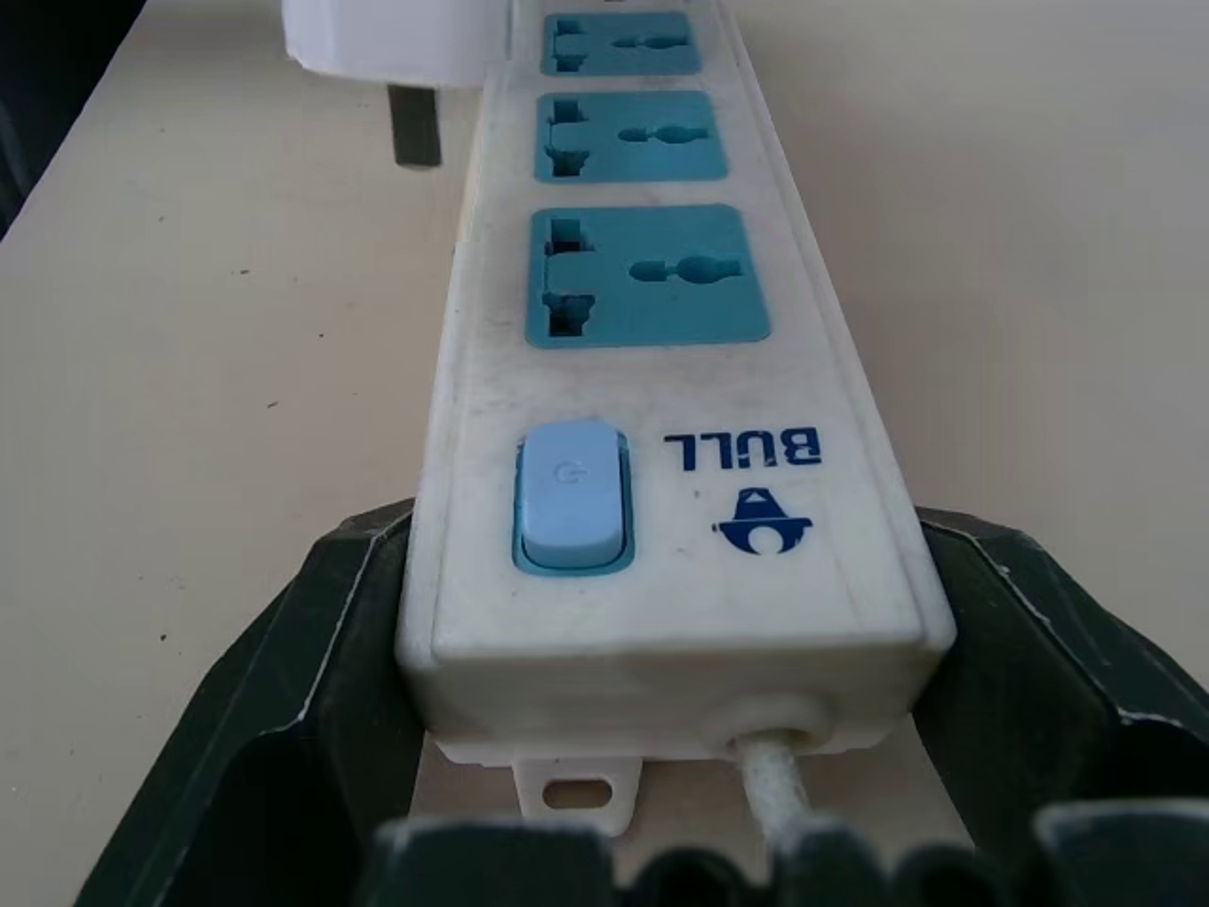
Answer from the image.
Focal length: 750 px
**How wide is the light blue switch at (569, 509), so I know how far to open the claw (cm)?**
1.0

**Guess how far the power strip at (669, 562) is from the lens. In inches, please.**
2.9

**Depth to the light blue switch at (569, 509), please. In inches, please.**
2.9

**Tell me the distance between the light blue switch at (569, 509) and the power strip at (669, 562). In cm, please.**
1.1

